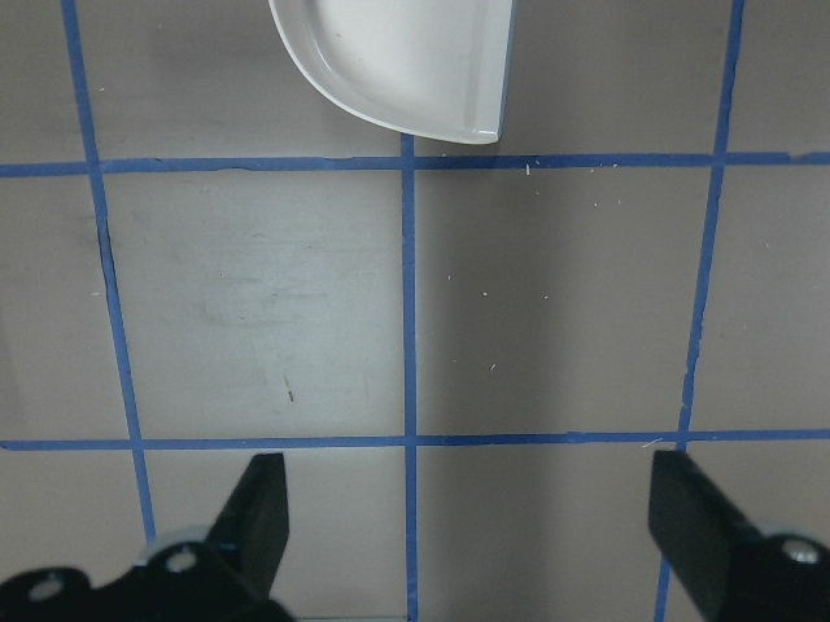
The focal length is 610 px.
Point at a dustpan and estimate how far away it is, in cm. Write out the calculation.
Location: (416, 68)
Edges: (301, 71), (506, 71)
Size in pixels = 506 − 301 = 205 px
Physical size ≈ 14.8 cm
Depth = focal length × physical size ÷ size in pixels = 610 × 14.8 ÷ 205 = 44.0 cm
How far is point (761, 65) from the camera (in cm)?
44.8
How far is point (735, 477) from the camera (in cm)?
55.1
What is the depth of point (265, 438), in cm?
53.5
